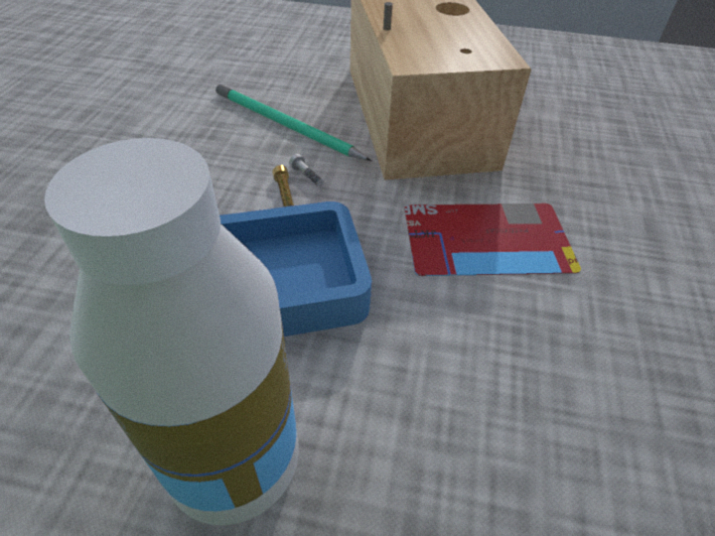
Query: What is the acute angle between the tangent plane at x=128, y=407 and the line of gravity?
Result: 0 deg
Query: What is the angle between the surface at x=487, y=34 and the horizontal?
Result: 0 deg
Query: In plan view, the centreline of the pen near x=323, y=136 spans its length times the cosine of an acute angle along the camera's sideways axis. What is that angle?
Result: 37 deg
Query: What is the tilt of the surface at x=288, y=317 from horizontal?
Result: 90 deg
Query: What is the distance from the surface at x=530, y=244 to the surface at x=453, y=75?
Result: 10 cm
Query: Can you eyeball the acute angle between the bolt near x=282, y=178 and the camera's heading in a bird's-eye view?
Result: 16 deg
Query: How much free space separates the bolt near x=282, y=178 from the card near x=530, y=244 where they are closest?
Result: 6 cm
